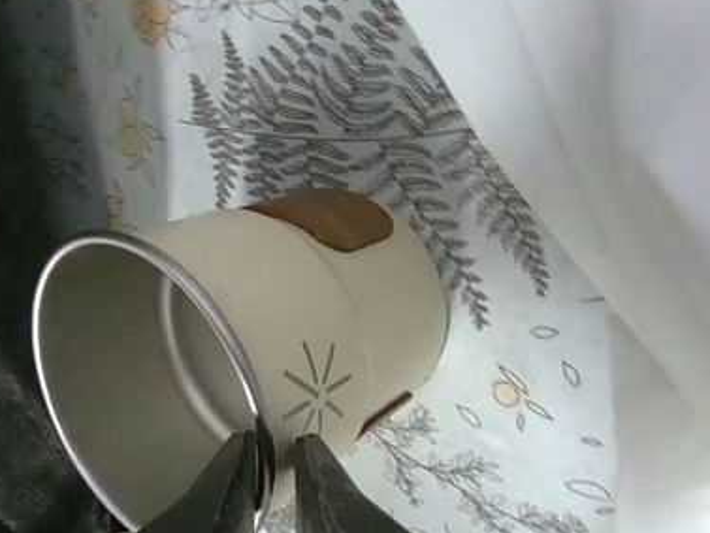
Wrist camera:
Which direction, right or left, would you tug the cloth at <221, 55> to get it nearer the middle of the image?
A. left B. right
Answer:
B
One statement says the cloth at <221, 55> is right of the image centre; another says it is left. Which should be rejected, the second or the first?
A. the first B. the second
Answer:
A
